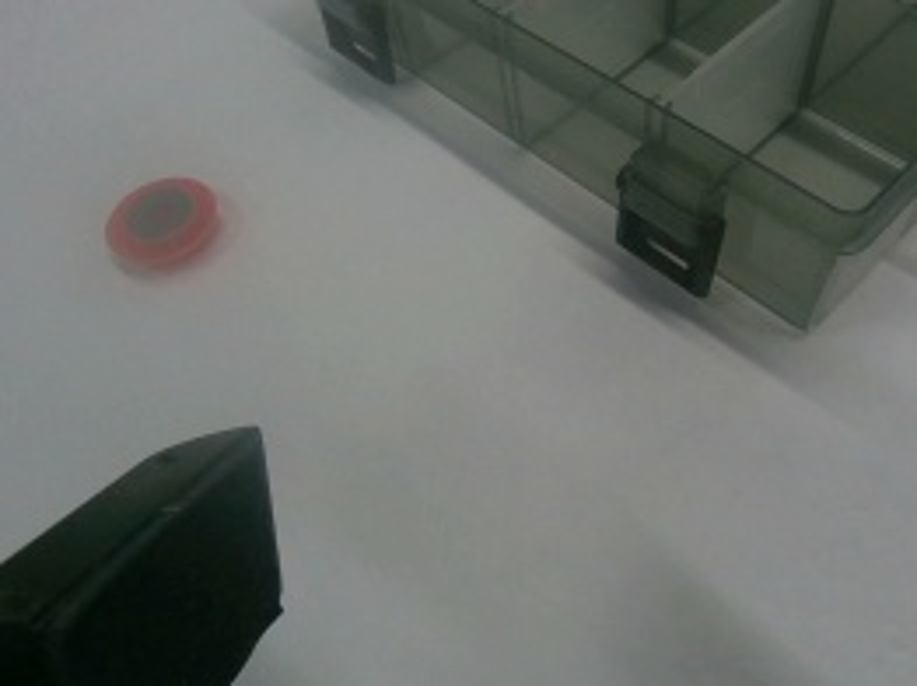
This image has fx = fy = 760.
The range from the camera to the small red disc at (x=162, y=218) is 199 mm.
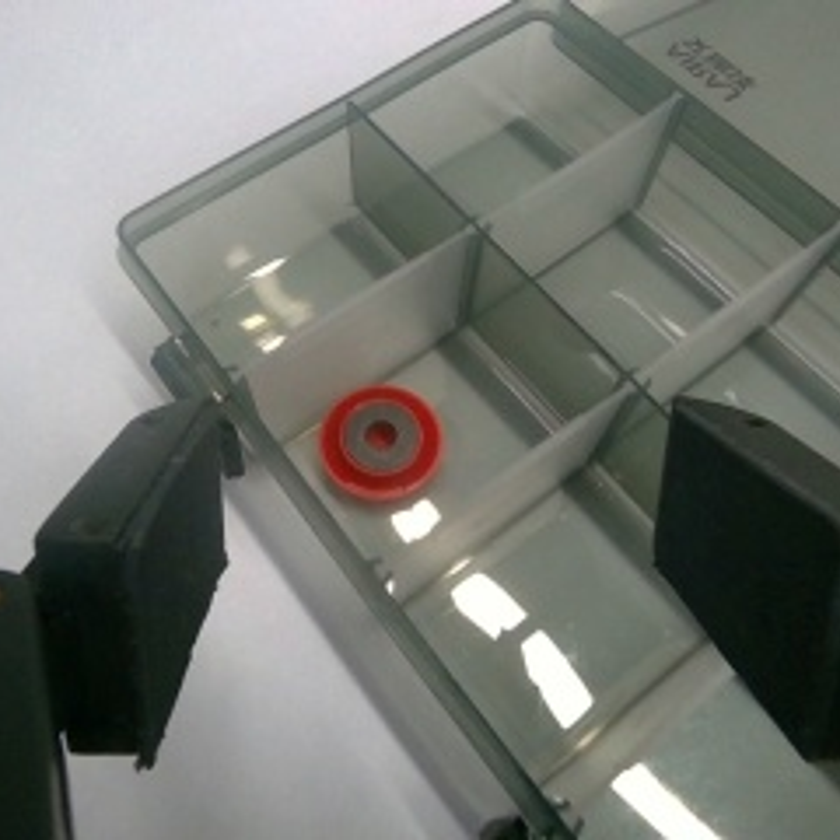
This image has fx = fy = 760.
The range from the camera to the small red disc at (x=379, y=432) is 183 mm.
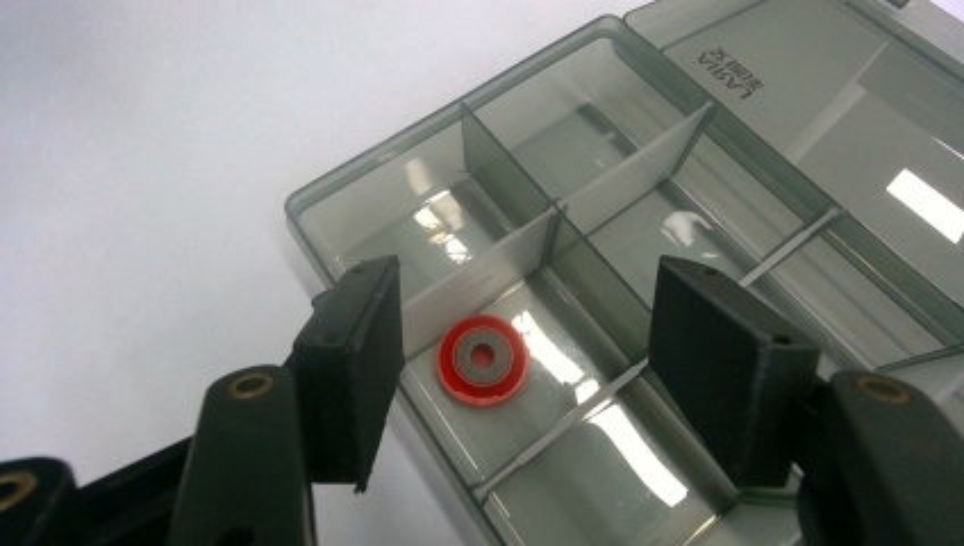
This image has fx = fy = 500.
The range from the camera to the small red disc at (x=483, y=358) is 159 mm.
